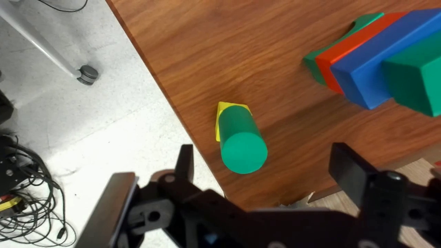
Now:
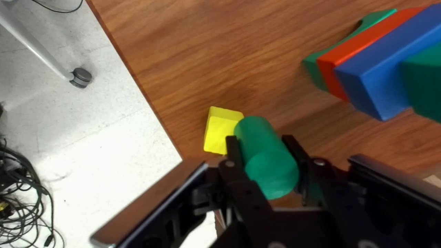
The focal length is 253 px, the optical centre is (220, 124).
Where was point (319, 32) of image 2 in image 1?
[318, 32]
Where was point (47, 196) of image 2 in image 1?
[59, 190]
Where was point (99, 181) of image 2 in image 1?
[108, 175]
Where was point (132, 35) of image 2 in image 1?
[153, 39]
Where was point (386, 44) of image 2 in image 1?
[372, 46]
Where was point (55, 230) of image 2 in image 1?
[67, 223]
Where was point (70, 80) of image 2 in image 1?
[77, 78]
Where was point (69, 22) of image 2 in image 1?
[75, 21]
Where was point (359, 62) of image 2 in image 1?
[350, 61]
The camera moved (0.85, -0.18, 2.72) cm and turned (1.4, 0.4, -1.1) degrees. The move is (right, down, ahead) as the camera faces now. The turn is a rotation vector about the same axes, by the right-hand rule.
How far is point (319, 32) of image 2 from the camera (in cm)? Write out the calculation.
Same point in image 1: (318, 32)
Lens distortion: small
With the camera's turn undone = (318, 32) rotated by (-1.4, -0.4, 1.1) degrees = (317, 41)
Shift in y = 41 − 32 = 9 px, too small to triangulate
Depth ≈ 19.2 cm
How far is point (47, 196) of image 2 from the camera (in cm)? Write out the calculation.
Same point in image 1: (59, 190)
Lens distortion: small
With the camera's turn undone = (59, 190) rotated by (-1.4, -0.4, 1.1) degrees = (54, 194)
Shift in x = 54 − 47 = 7 px, too small to triangulate
Depth ≈ 105.1 cm
